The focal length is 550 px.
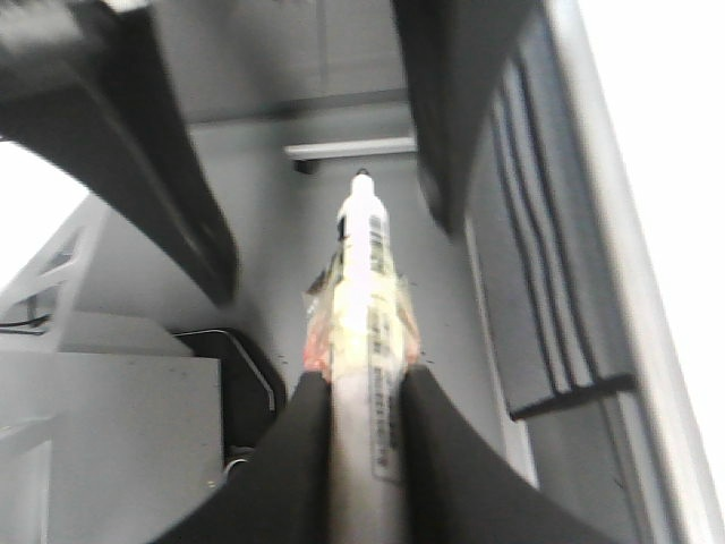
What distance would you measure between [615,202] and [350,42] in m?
0.86

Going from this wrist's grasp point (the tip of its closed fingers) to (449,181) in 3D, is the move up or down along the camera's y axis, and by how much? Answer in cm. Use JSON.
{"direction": "up", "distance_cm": 4.9}

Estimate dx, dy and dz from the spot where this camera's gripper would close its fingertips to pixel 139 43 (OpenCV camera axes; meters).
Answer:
(-0.049, -0.078, 0.002)

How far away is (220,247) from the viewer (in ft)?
0.44

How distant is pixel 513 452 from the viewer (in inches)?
25.91

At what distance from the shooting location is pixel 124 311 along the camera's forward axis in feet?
3.77

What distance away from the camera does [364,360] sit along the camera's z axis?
0.11 metres

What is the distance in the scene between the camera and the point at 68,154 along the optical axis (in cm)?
9.5

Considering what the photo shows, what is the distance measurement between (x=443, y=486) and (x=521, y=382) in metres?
0.53

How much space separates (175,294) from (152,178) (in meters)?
1.12

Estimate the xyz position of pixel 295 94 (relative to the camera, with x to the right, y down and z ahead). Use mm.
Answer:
(-158, -362, 1218)

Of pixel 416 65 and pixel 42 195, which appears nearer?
pixel 416 65

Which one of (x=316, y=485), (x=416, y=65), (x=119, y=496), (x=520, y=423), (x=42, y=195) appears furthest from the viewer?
(x=520, y=423)

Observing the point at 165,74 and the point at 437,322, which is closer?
the point at 165,74

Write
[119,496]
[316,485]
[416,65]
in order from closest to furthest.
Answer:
[316,485], [416,65], [119,496]

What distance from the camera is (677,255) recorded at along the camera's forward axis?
281mm

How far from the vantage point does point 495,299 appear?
2.112 ft

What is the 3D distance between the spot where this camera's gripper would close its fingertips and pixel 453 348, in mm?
1025

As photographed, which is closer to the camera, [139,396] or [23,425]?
[23,425]

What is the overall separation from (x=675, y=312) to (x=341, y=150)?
992mm

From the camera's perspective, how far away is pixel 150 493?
64.3 cm

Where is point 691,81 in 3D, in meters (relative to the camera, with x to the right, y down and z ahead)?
(0.165, -0.091, 0.284)

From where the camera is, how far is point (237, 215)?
1225 millimetres

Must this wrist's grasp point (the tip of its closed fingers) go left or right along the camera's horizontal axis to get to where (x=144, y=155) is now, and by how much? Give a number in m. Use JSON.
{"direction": "left", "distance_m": 0.041}

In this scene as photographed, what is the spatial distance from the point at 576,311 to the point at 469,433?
0.38 m

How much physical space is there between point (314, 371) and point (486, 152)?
1.765 ft

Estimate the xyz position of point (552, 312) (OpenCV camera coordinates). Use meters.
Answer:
(0.157, 0.044, 0.473)
